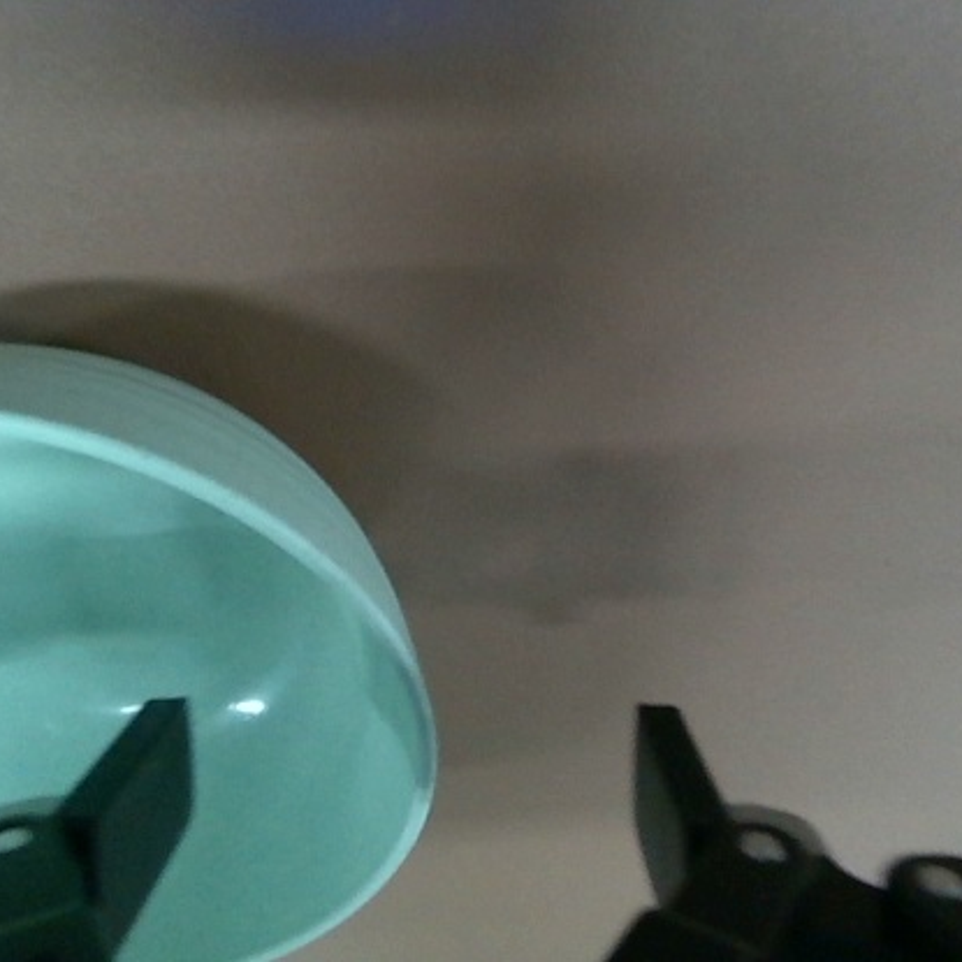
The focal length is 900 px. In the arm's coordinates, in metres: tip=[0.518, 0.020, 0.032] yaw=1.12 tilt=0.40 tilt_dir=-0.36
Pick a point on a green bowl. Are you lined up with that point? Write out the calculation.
Green bowl: pixel (1, 545)
Where the gripper would land: (419, 735)
Gap right in the picture ≈ -0.083 m
Gap up in the picture ≈ 0.022 m
Picture right, in the arm's axes = (cos(yaw), sin(yaw)) = (cos(1.12), sin(1.12)) = (0.436, 0.900)
Picture up, in the arm's axes = (-sin(yaw), cos(yaw)) = (-0.900, 0.436)
Move = gap right × picture right + gap up × picture up = -0.083 × (0.436, 0.900) + 0.022 × (-0.900, 0.436) = (-0.056, -0.065) m
Target = tip + move = (0.518, 0.020) + (-0.056, -0.065) = (0.462, -0.045) m
Distance to move = √((-0.056)² + (-0.065)²) = 0.086 m
Lined up (within 0.02 m)? 0.086 ≥ 0.02, so no
